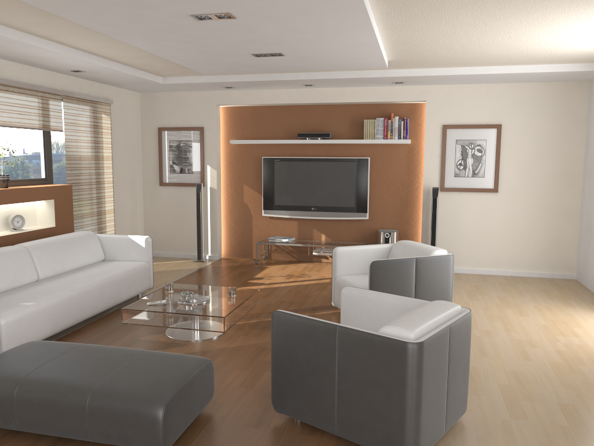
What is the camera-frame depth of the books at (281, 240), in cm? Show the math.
Edge pixels: (268, 240), (294, 240)
Actual span parallel to the image plane ≈ 39.0 cm
Span in the image = 294 − 268 = 26 px
Focal length ≈ 510 px
Distance = focal length × actual span ÷ span in the image = 510 × 39.0 ÷ 26 = 765.0 cm
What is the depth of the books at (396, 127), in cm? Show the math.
Edge pixels: (396, 116), (396, 139)
Actual span parallel to the image plane ≈ 32.7 cm
Span in the image = 139 − 116 = 23 px
Distance = focal length × actual span ÷ span in the image = 510 × 32.7 ÷ 23 = 725.1 cm
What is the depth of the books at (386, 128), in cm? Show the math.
Edge pixels: (386, 117), (385, 139)
Actual span parallel to the image plane ≈ 30.7 cm
Span in the image = √((386 − 385)² + (139 − 117)²) = 22 px
Distance = focal length × actual span ÷ span in the image = 510 × 30.7 ÷ 22 = 711.7 cm
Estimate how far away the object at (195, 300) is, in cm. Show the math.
Edge pixels: (178, 300), (210, 300)
Actual span parallel to the image plane ≈ 27.4 cm
Span in the image = 210 − 178 = 32 px
Distance = focal length × actual span ÷ span in the image = 510 × 27.4 ÷ 32 = 436.7 cm
